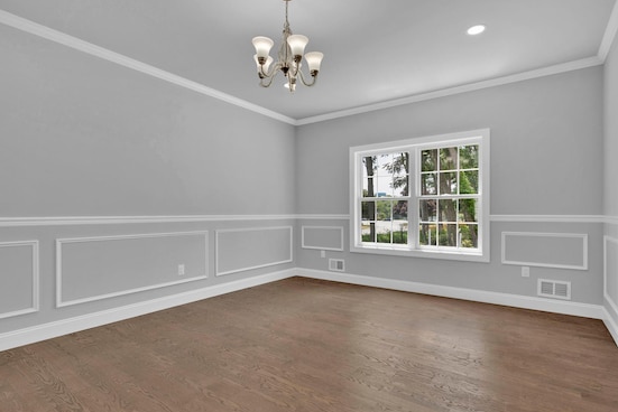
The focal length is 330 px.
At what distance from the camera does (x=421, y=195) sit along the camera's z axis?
4.55 metres

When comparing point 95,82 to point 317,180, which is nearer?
point 95,82

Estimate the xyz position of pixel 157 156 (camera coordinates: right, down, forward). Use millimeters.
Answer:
(-1698, -558, 3758)

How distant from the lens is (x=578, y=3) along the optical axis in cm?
249

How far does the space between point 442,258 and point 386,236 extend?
883 mm

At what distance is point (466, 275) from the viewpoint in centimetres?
410

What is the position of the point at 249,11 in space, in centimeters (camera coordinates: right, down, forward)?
(-46, -152, 263)

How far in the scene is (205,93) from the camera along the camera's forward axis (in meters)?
4.26

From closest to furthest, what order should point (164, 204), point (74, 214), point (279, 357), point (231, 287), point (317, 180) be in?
point (279, 357), point (74, 214), point (164, 204), point (231, 287), point (317, 180)

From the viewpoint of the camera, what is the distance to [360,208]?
512 cm

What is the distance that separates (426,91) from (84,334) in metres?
4.62

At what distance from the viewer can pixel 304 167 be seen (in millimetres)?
5634

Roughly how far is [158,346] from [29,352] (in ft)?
3.12

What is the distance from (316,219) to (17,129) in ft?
12.5

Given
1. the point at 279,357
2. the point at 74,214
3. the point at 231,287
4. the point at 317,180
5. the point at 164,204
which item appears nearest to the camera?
the point at 279,357

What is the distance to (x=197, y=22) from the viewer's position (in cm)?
279

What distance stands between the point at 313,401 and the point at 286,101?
3.87 metres

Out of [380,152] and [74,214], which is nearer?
[74,214]

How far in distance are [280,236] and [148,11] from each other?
352 cm

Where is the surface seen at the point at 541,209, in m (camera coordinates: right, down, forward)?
(2.59, 0.05, 3.64)

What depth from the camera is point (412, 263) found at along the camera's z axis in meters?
4.51

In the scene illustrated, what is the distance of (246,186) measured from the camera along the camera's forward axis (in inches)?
191

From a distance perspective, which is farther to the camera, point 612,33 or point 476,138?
point 476,138
